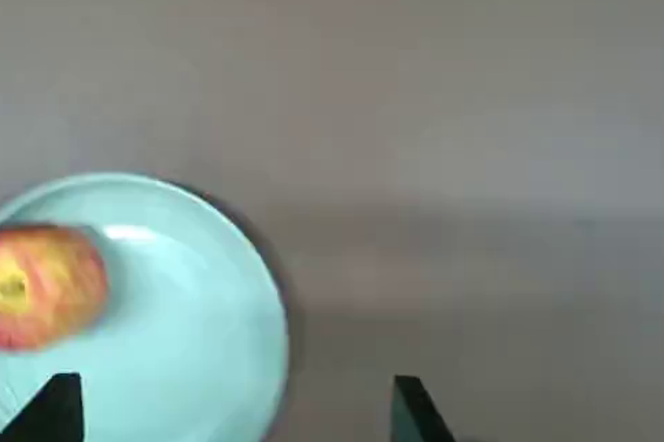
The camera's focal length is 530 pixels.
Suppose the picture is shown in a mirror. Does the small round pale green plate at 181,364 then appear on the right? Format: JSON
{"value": "yes"}
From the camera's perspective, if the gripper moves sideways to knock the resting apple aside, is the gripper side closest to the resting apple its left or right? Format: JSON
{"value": "left"}
